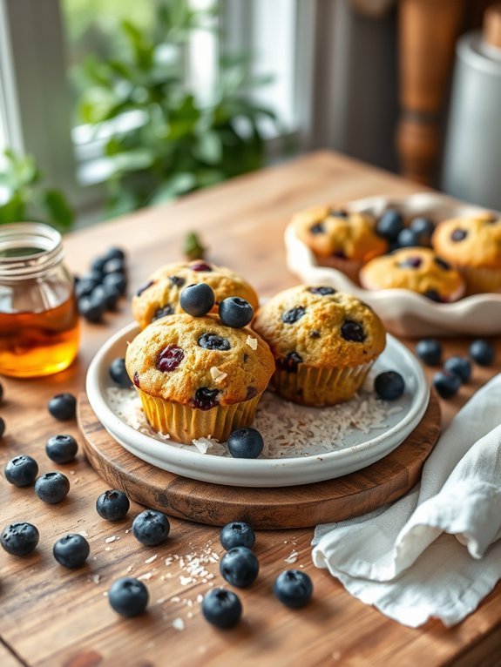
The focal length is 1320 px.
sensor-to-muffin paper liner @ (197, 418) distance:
66.2 cm
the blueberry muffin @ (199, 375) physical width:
7.1 cm
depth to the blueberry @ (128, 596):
59.8 cm
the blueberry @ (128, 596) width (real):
1.8 cm
